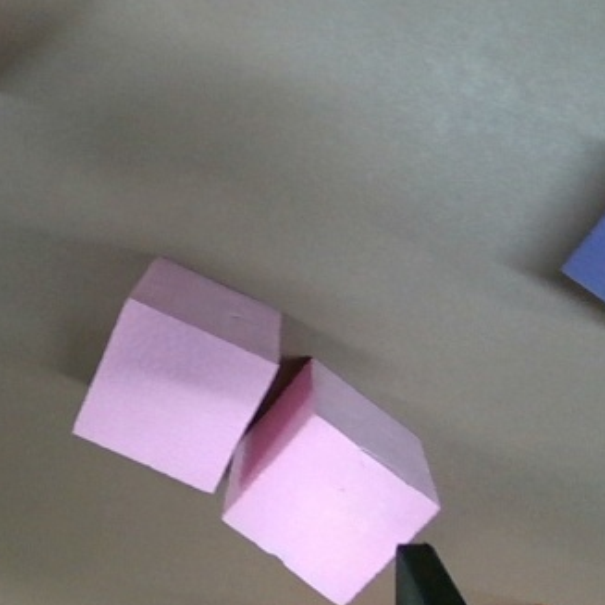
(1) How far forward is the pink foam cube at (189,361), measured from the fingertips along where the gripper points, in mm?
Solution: Roughly 98 mm
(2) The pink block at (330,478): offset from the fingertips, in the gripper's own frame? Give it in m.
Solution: 0.05 m right, then 0.02 m down, then 0.10 m forward
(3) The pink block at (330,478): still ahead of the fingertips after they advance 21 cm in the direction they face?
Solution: No
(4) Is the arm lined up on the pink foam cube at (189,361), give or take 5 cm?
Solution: Yes
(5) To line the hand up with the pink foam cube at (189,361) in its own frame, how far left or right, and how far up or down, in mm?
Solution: 4 mm left, then 25 mm up
